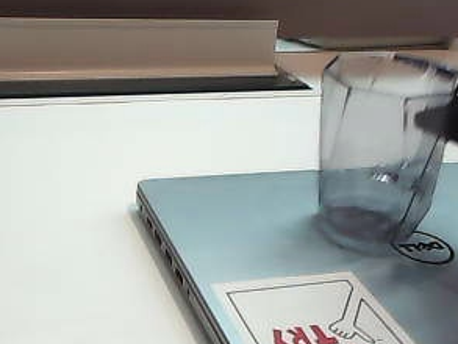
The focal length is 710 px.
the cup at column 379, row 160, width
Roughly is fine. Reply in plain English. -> 8 centimetres, roughly.
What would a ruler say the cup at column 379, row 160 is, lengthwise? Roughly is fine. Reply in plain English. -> It comes to about 13 centimetres.
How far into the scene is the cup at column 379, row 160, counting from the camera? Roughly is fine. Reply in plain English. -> That's 44 centimetres.
